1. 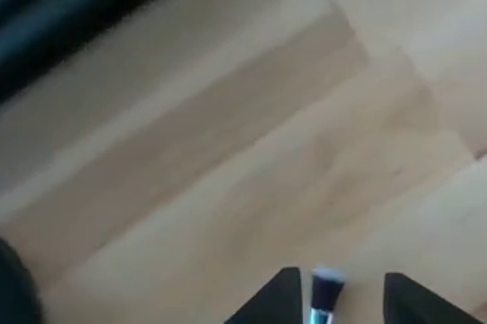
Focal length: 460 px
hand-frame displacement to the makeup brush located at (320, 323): Left 0.2 in / down 0.9 in / forward 0.9 in.
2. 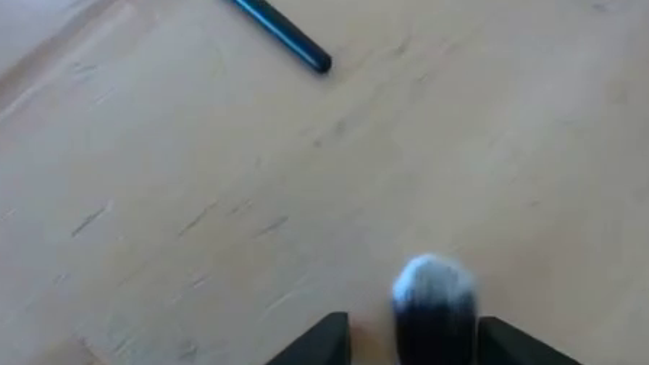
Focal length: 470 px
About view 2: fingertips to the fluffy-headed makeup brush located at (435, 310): 0.4 in.
